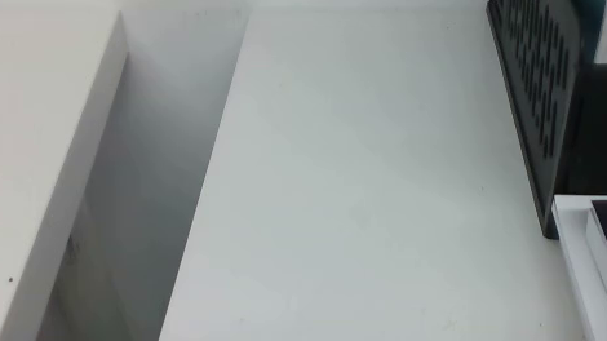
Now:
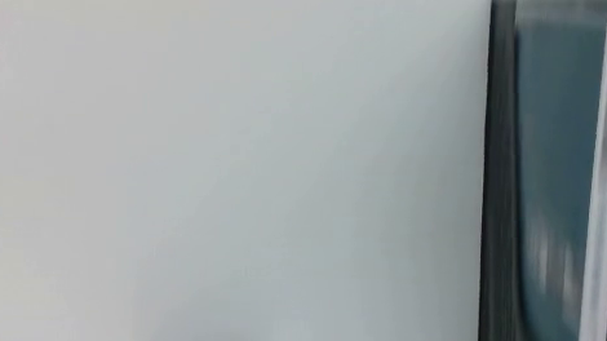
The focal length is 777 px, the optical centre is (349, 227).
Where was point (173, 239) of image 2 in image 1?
out of view
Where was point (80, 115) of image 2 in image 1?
out of view
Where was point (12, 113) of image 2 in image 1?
out of view
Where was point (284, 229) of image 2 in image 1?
out of view
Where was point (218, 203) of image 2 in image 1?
out of view
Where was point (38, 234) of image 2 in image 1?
out of view
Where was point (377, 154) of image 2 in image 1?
out of view
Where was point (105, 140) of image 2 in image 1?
out of view
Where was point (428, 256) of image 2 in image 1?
out of view
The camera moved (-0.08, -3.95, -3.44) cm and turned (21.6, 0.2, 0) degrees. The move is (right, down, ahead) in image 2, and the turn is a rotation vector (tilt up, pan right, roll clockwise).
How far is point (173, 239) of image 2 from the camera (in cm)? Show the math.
In image 1: out of view, so can't triangulate
Estimated depth ≈ 60.7 cm
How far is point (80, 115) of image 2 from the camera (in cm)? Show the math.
In image 1: out of view, so can't triangulate
Estimated depth ≈ 57.5 cm
